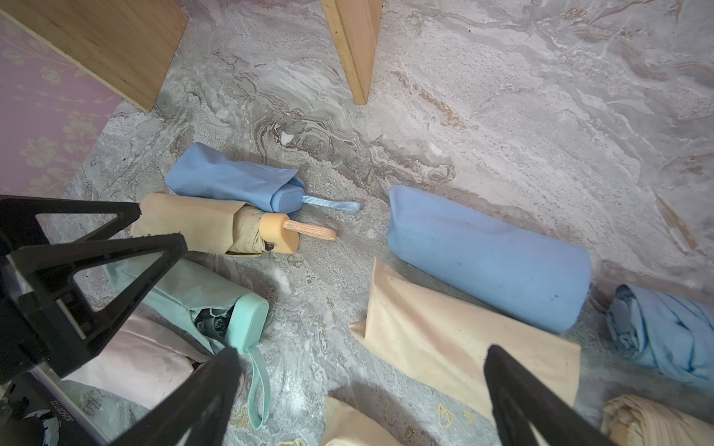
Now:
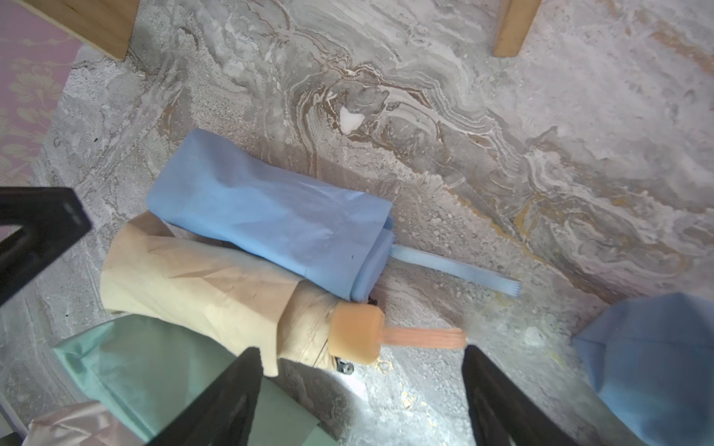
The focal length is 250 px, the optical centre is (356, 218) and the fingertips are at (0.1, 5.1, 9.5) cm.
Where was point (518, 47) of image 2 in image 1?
[366, 100]
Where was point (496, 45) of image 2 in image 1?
[354, 99]
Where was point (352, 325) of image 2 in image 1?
[270, 219]
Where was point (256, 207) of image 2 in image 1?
[228, 172]
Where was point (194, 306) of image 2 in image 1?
[190, 216]
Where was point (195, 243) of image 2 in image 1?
[193, 196]
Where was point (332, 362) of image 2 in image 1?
[262, 243]
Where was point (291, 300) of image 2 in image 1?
[241, 209]
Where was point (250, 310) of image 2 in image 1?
[219, 212]
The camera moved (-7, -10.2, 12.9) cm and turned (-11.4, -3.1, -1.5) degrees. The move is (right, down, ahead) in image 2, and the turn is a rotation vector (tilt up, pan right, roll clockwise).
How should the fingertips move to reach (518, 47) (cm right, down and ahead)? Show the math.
In image 1: (366, 100)
Lens distortion: small
Without the rotation = (366, 100) rotated by (11.4, 3.1, 1.5) degrees = (386, 32)
Shift in x = 386 − 518 = -132 px
Pixels from centre = 386 − 356 = 30 px
Depth = (focal length × move right − pixels from centre × move ahead) ÷ shift = (250 × (-7) − 30 × 12.9) ÷ (-132) = (-1750 − 387) ÷ (-132) = -2137 ÷ (-132) = 16.2 cm
Right of the camera ≈ 10.5 cm
Down from the camera ≈ -10.4 cm
From the fingertips = (right, down, depth) − fingertips = (10.5, -10.4, 16.2) − (0.1, 5.1, 9.5) = (10.4, -15.5, 6.7) cm
Between the fingers? no
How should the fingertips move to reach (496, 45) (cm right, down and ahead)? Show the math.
In image 1: (354, 99)
Lens distortion: small
Without the rotation = (354, 99) rotated by (11.4, 3.1, 1.5) degrees = (372, 31)
Shift in x = 372 − 496 = -124 px
Pixels from centre = 372 − 356 = 16 px
Depth = (focal length × move right − pixels from centre × move ahead) ÷ shift = (250 × (-7) − 16 × 12.9) ÷ (-124) = (-1750 − 206.4) ÷ (-124) = -1956.4 ÷ (-124) = 15.8 cm
Right of the camera ≈ 8.9 cm
Down from the camera ≈ -10.2 cm
From the fingertips = (right, down, depth) − fingertips = (8.9, -10.2, 15.8) − (0.1, 5.1, 9.5) = (8.8, -15.3, 6.3) cm
Between the fingers? no
